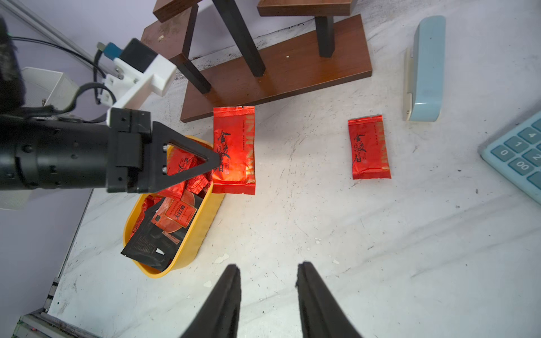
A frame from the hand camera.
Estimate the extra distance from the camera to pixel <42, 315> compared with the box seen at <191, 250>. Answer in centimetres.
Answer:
14
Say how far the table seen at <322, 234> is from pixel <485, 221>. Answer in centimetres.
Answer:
21
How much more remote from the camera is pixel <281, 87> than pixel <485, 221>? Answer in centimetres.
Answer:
18
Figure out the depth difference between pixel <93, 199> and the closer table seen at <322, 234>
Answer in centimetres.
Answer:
27
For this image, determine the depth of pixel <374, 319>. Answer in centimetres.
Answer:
25
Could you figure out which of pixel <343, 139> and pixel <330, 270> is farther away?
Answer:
pixel <343, 139>
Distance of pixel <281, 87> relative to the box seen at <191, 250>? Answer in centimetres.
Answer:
36
